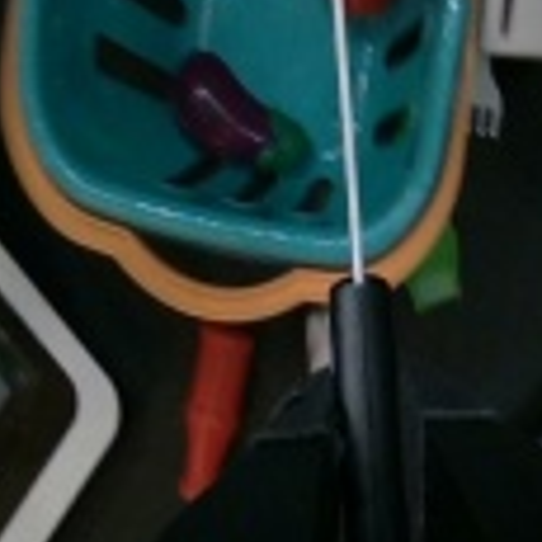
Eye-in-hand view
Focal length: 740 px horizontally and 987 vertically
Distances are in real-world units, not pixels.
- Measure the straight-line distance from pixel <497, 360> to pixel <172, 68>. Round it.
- 9 in
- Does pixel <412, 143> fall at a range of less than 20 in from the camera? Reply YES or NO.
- YES
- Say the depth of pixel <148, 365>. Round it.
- 18 in
